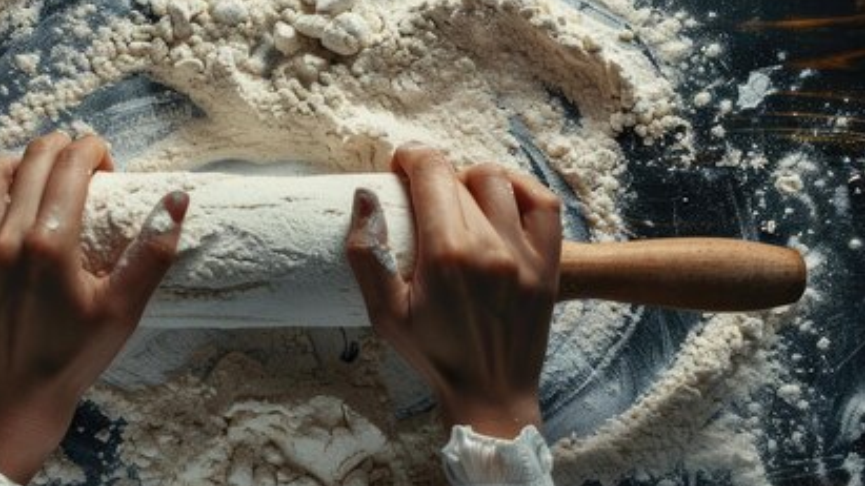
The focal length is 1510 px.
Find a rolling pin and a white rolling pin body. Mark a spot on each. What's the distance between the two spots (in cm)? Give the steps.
Rolling pin: pixel (253, 257), depth ≈ 61.9 cm
White rolling pin body: pixel (249, 245), depth ≈ 61.8 cm
Offset across the image ≈ 0.5 cm
Depth offset = 61.9 − 61.8 = 0.1 cm
Total distance = √(offset across the image² + depth offset²) = √(0.5² + 0.1²) = 0.5 cm
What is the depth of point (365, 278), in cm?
61.3
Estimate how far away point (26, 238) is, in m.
0.61
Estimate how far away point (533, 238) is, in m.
0.62
